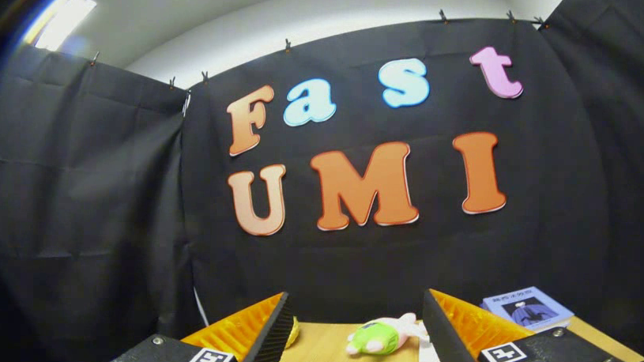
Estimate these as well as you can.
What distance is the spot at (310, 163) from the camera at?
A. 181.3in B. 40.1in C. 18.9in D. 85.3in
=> B.
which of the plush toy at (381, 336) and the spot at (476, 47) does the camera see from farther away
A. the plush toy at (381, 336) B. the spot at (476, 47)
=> B.
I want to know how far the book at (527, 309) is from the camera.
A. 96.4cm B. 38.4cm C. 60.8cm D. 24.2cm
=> B.
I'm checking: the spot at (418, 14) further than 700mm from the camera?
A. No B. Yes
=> B.
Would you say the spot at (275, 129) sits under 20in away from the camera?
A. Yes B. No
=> B.
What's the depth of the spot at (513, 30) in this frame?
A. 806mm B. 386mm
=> A.
